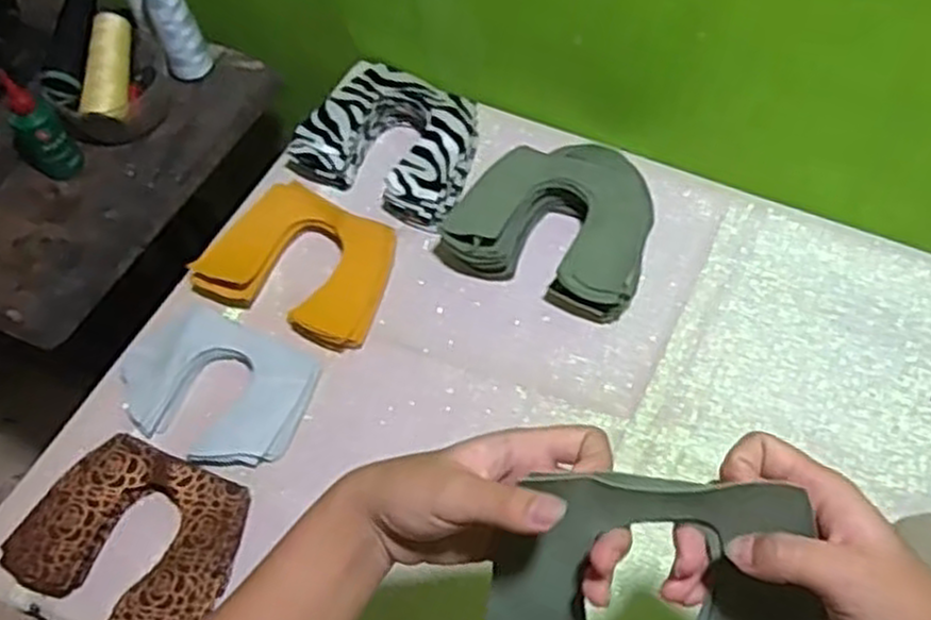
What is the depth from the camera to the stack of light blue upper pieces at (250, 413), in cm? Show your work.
Edge pixels: (132, 350), (296, 431)
True span across the line of sight ~ 15.2 cm
Span in pixels = sqrt((296 - 132)**2 + (431 - 350)**2) = 183 px
Focal length ~ 830 px
Depth = focal length * true span / span in pixels = 830 * 15.2 / 183 = 68.9 cm
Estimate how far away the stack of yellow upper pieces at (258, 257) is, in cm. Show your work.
Edge pixels: (192, 264), (366, 338)
True span across the line of sight ~ 17.0 cm
Span in pixels = sqrt((366 - 192)**2 + (338 - 264)**2) = 189 px
Depth = focal length * true span / span in pixels = 830 * 17.0 / 189 = 74.7 cm
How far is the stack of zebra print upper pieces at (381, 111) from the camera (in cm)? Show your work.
Edge pixels: (298, 125), (461, 195)
True span across the line of sight ~ 17.1 cm
Span in pixels = sqrt((461 - 298)**2 + (195 - 125)**2) = 177 px
Depth = focal length * true span / span in pixels = 830 * 17.1 / 177 = 80.2 cm
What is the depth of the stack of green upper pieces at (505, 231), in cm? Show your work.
Edge pixels: (446, 215), (638, 285)
True span across the line of sight ~ 18.3 cm
Span in pixels = sqrt((638 - 446)**2 + (285 - 215)**2) = 204 px
Depth = focal length * true span / span in pixels = 830 * 18.3 / 204 = 74.5 cm
